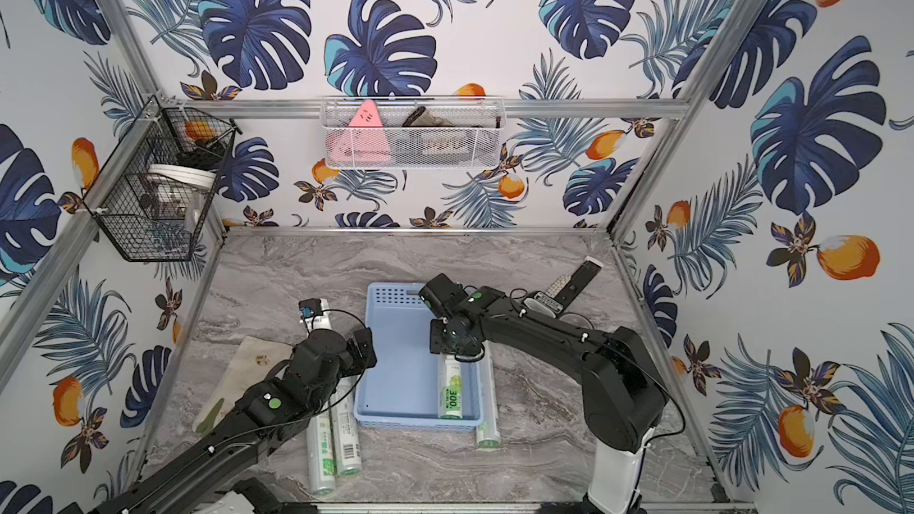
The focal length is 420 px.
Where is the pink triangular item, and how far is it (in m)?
(359, 142), 0.885 m
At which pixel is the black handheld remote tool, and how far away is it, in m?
(564, 289), 1.096 m
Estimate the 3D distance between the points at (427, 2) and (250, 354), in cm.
83.2
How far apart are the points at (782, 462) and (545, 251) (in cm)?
66.6
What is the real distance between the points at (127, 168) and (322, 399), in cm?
58.6
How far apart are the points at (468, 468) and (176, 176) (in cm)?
80.5
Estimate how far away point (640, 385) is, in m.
0.53
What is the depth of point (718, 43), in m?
0.85
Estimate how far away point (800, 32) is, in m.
0.71
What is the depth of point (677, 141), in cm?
99.3
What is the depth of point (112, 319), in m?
0.82
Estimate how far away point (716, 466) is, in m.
0.88
